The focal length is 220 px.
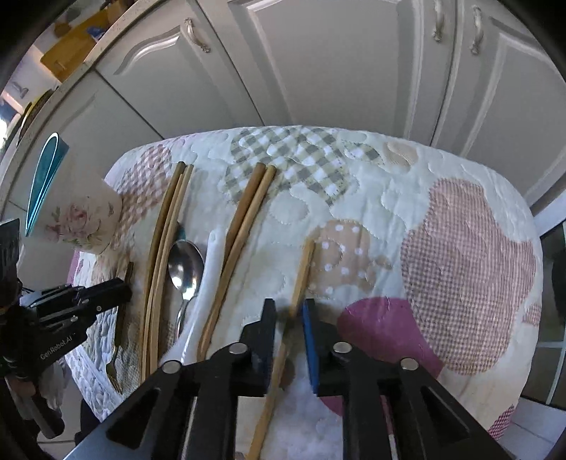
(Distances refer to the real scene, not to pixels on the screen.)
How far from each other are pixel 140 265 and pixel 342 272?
0.179 meters

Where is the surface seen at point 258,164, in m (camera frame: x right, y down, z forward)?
(-0.021, -0.067, 0.159)

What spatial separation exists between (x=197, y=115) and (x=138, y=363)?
2.165 feet

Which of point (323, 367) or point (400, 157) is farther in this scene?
point (400, 157)

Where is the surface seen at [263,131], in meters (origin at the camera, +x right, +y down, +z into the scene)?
(-0.020, -0.108, 0.176)

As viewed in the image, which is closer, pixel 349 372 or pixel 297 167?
pixel 349 372

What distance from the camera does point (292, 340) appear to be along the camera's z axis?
12.1 cm

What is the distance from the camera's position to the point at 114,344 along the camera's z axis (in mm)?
151

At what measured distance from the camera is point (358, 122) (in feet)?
1.415

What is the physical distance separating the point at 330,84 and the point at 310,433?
0.528 m

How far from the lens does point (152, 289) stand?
15.5 cm

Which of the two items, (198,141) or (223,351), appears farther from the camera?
(198,141)

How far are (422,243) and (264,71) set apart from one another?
1.534ft

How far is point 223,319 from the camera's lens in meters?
0.136

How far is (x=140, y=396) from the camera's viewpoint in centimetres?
4.8

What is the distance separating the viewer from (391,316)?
110 mm

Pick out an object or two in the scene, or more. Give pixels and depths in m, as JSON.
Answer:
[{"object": "single chopstick", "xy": [301, 279], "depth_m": 0.129}]

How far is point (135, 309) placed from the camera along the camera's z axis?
0.162m
